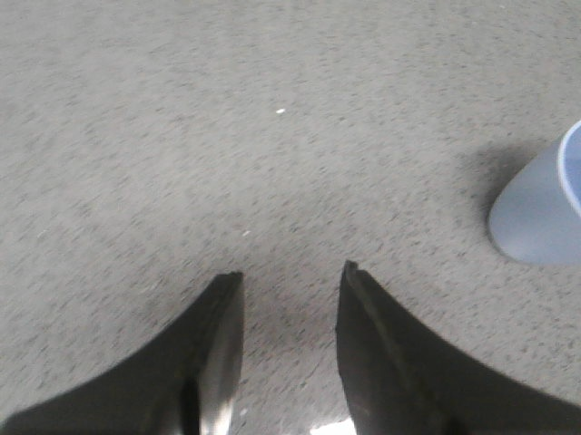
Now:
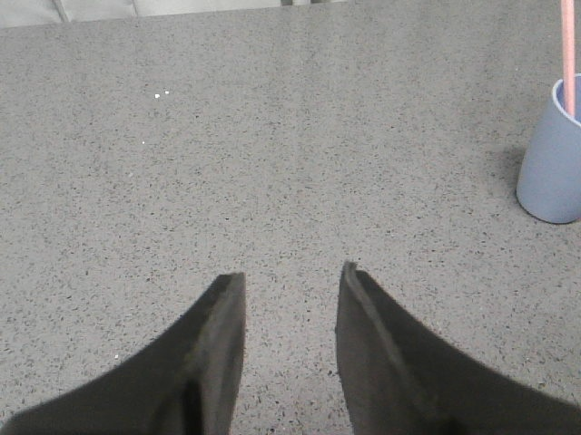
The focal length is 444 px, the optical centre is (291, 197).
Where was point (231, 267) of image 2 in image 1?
hidden
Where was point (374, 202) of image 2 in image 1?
[318, 245]
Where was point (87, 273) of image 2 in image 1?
out of view
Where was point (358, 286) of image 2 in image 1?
on the gripper
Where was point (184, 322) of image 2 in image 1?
on the gripper
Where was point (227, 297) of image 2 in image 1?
on the gripper
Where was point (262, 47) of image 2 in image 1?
out of view
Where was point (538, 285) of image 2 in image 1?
[500, 353]
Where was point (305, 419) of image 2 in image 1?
out of view
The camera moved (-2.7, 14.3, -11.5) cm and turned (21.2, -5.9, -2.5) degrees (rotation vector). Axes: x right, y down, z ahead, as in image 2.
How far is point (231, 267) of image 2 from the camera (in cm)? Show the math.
Match in image 1: hidden, so can't triangulate
Depth ≈ 35.1 cm
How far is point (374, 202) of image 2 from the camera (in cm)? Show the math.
Match in image 1: (318, 245)
Lens distortion: small
Without the rotation = (318, 245) rotated by (-21.2, 5.9, 2.5) degrees = (365, 431)
Disparity in y = 431 - 202 = 229 px
Pixels from centre = 431 - 197 = 234 px
Depth = (focal length · move down - pixels from centre · move ahead) / disparity = (444 · 14.3 - 234 · (-11.5)) / 229 = (6349.2 - (-2691)) / 229 = 9040.2 / 229 = 39.5 cm
